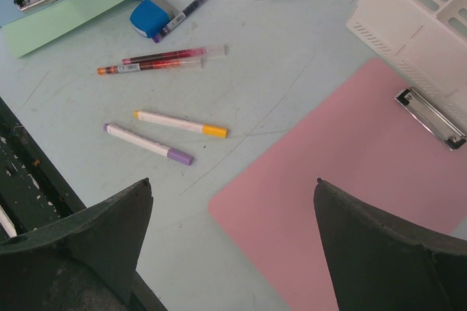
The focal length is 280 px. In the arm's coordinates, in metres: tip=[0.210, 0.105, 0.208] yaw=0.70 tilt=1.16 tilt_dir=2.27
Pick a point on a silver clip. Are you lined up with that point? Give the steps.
Silver clip: at (425, 112)
Where the gripper would land if it went straight down: (235, 211)
Error right in the picture ≈ 0.248 m
Error up in the picture ≈ 0.126 m
Picture right, in the arm's axes = (cos(yaw), sin(yaw)) = (cos(0.70), sin(0.70)) = (0.765, 0.644)
Picture up, in the arm's axes = (-sin(yaw), cos(yaw)) = (-0.644, 0.765)
Move = error right × picture right + error up × picture up = 0.248 × (0.765, 0.644) + 0.126 × (-0.644, 0.765) = (0.109, 0.256) m
Target = tip + move = (0.210, 0.105) + (0.109, 0.256) = (0.319, 0.361) m
Length of the move = √(0.109² + 0.256²) = 0.278 m
Lined up (within 0.02 m)? 0.278 ≥ 0.02, so no
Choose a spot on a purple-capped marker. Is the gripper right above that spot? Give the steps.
Purple-capped marker: at (115, 130)
Where the gripper would land if it went straight down: (235, 211)
Error right in the picture ≈ -0.152 m
Error up in the picture ≈ 0.101 m
Picture right, in the arm's axes = (cos(yaw), sin(yaw)) = (cos(0.70), sin(0.70)) = (0.765, 0.644)
Picture up, in the arm's axes = (-sin(yaw), cos(yaw)) = (-0.644, 0.765)
Move = error right × picture right + error up × picture up = -0.152 × (0.765, 0.644) + 0.101 × (-0.644, 0.765) = (-0.181, -0.021) m
Target = tip + move = (0.210, 0.105) + (-0.181, -0.021) = (0.029, 0.084) m
Length of the move = √((-0.181)² + (-0.021)²) = 0.182 m
Lined up (within 0.02 m)? 0.182 ≥ 0.02, so no
